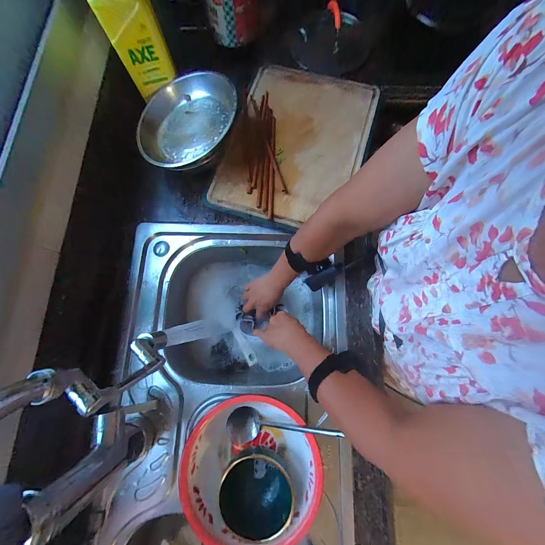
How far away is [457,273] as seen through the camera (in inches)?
8.44

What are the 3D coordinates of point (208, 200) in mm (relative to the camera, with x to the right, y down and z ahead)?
(-131, -147, 485)

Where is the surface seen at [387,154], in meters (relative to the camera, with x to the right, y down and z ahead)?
(0.126, -0.128, 0.258)

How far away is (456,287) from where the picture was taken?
8.47 inches

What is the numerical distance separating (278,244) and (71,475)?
451 millimetres

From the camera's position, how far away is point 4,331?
39.4 centimetres

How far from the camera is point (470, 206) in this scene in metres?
0.186

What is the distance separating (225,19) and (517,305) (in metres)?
0.709

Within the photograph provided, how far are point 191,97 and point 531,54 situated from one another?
0.527 meters

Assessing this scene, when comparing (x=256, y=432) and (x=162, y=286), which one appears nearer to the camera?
(x=256, y=432)

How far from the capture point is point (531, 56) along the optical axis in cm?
14.3

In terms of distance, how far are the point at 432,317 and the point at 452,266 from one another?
5.4 centimetres

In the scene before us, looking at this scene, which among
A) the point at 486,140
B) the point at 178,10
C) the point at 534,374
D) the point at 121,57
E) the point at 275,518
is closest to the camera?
the point at 534,374

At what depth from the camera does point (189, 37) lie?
63.4 centimetres

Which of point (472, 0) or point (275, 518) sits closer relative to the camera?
point (275, 518)

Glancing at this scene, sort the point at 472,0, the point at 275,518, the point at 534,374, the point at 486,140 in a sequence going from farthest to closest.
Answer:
the point at 472,0, the point at 275,518, the point at 486,140, the point at 534,374

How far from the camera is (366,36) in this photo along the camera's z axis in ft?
2.031

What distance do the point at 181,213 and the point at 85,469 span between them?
432 mm

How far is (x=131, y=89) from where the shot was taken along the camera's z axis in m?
0.471

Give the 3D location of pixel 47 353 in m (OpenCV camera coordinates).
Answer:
(-0.402, 0.144, 0.424)

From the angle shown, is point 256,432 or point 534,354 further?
point 256,432

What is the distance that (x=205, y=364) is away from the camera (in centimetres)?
54.1

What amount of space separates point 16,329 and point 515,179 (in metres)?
0.667
